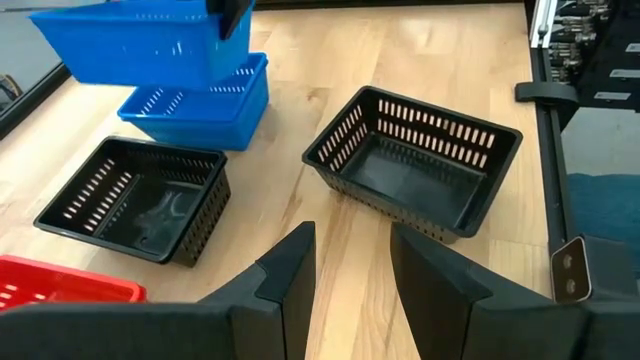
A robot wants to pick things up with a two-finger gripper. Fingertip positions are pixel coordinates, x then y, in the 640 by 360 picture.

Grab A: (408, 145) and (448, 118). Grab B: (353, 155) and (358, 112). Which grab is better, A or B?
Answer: A

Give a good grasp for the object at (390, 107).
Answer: [[335, 111], [374, 140]]

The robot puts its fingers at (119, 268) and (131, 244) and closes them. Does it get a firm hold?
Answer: Yes

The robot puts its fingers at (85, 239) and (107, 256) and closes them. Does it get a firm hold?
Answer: No

